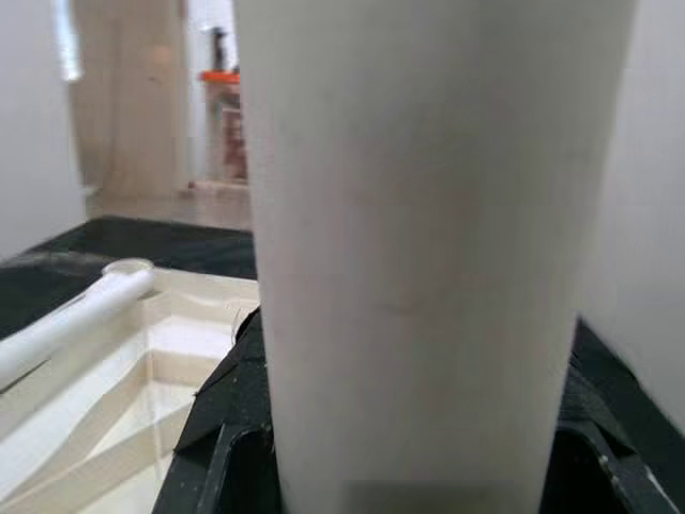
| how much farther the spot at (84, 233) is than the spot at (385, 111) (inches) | 28.1 |
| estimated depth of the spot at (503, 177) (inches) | 1.8 |
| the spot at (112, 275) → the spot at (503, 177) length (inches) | 21.5 |
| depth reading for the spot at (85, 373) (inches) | 15.4 |
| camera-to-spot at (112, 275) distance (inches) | 20.0 |
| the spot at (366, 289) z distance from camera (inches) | 1.9 |
